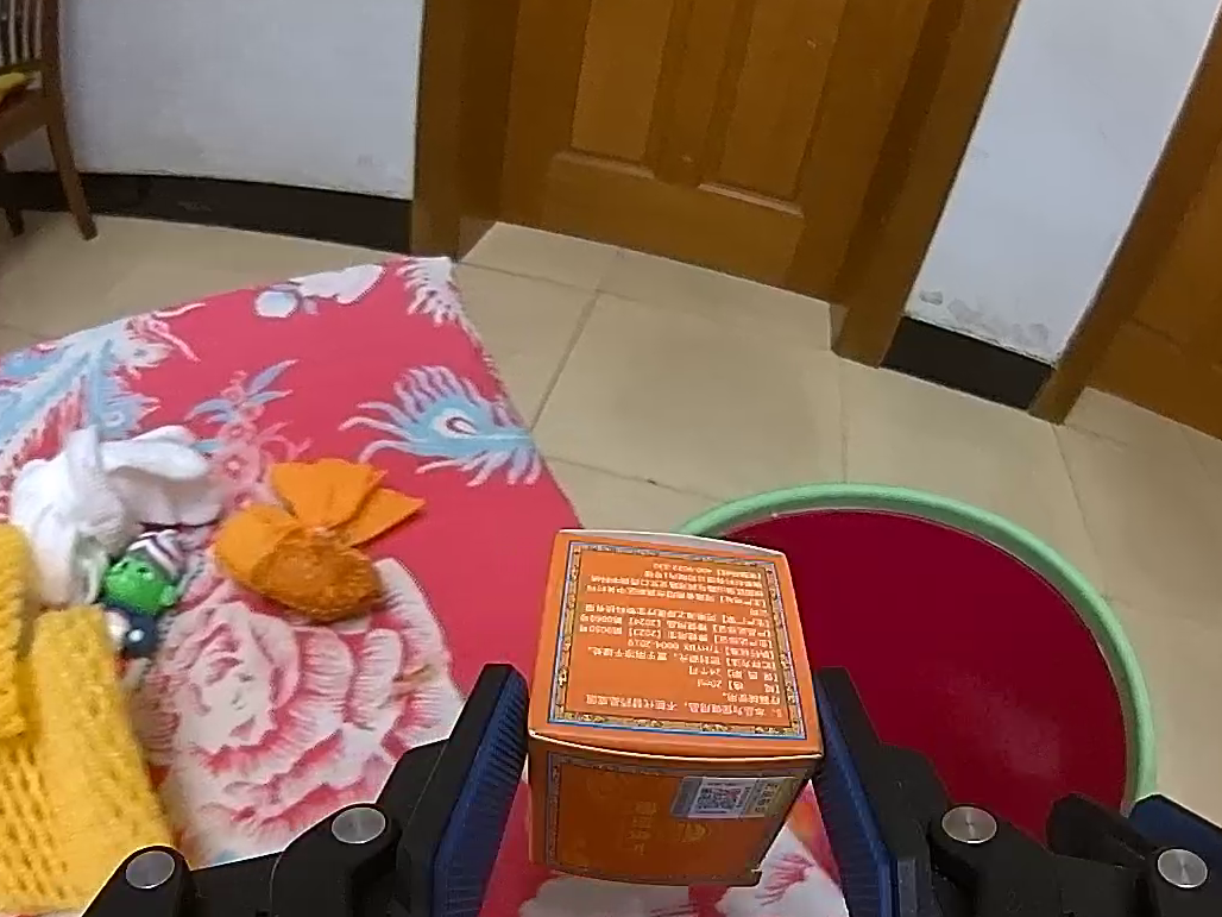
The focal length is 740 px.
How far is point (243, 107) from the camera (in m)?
1.20
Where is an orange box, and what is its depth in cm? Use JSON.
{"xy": [672, 691], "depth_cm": 10.7}
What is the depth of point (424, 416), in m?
0.29
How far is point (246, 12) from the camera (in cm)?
104.5
